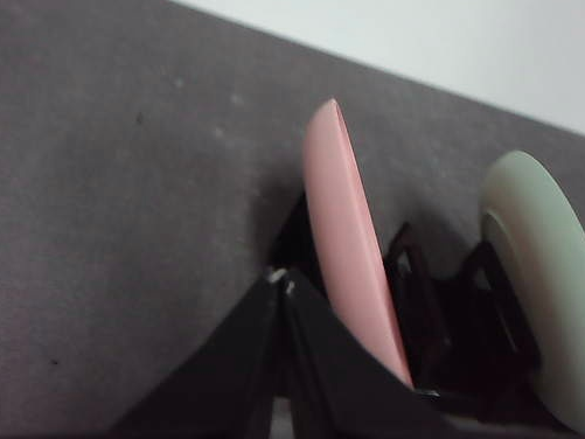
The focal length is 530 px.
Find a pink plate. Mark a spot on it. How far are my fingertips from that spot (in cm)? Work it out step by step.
Where the fingertips would meet: at (285, 286), depth ~ 12.3 cm
Pink plate: at (348, 242), depth ~ 25.4 cm
Ahead = object depth - fingertip depth = 25.4 - 12.3 = 13.1 cm
Right of the fingertips ~ 3.1 cm
Down from the fingertips ~ 1.0 cm
Distance = sqrt(ahead**2 + right**2 + down**2) = sqrt(13.1**2 + 3.1**2 + 1.0**2) = 13.5 cm
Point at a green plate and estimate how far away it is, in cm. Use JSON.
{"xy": [558, 287], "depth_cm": 30.2}
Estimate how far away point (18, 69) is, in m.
0.50
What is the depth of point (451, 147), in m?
0.69
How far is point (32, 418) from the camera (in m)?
0.29
